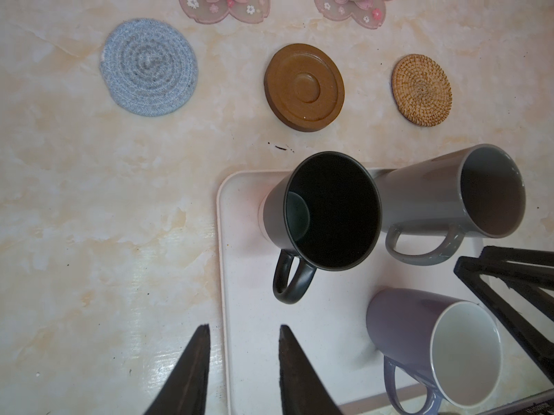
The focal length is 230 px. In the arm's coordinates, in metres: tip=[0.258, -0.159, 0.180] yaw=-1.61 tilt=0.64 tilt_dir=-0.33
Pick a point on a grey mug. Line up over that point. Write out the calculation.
Grey mug: pixel (457, 195)
Where the gripper would land: (209, 274)
Offset right in the picture ≈ 0.200 m
Offset up in the picture ≈ 0.070 m
Picture right, in the arm's axes = (cos(yaw), sin(yaw)) = (cos(-1.61), sin(-1.61)) = (-0.039, -0.999)
Picture up, in the arm's axes = (-sin(yaw), cos(yaw)) = (0.999, -0.039)
Move = offset right × picture right + offset up × picture up = 0.200 × (-0.039, -0.999) + 0.070 × (0.999, -0.039) = (0.062, -0.203) m
Goal = tip + move = (0.258, -0.159) + (0.062, -0.203) = (0.320, -0.362) m
Length of the move = √(0.062² + (-0.203)²) = 0.212 m
Lined up already (within 0.02 m)? 0.212 ≥ 0.02, so no
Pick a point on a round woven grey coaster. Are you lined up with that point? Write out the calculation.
Round woven grey coaster: pixel (148, 58)
Where the gripper would land: (209, 274)
Offset right in the picture ≈ -0.073 m
Offset up in the picture ≈ 0.228 m
Picture right, in the arm's axes = (cos(yaw), sin(yaw)) = (cos(-1.61), sin(-1.61)) = (-0.039, -0.999)
Picture up, in the arm's axes = (-sin(yaw), cos(yaw)) = (0.999, -0.039)
Move = offset right × picture right + offset up × picture up = -0.073 × (-0.039, -0.999) + 0.228 × (0.999, -0.039) = (0.231, 0.064) m
Goal = tip + move = (0.258, -0.159) + (0.231, 0.064) = (0.489, -0.095) m
Length of the move = √(0.231² + 0.064²) = 0.240 m
Lined up (within 0.02 m)? 0.240 ≥ 0.02, so no
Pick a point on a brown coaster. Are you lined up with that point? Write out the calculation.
Brown coaster: pixel (420, 84)
Where the gripper would land: (209, 274)
Offset right in the picture ≈ 0.312 m
Offset up in the picture ≈ 0.250 m
Picture right, in the arm's axes = (cos(yaw), sin(yaw)) = (cos(-1.61), sin(-1.61)) = (-0.039, -0.999)
Picture up, in the arm's axes = (-sin(yaw), cos(yaw)) = (0.999, -0.039)
Move = offset right × picture right + offset up × picture up = 0.312 × (-0.039, -0.999) + 0.250 × (0.999, -0.039) = (0.238, -0.321) m
Goal = tip + move = (0.258, -0.159) + (0.238, -0.321) = (0.496, -0.480) m
Length of the move = √(0.238² + (-0.321)²) = 0.400 m
Lined up (within 0.02 m)? 0.400 ≥ 0.02, so no
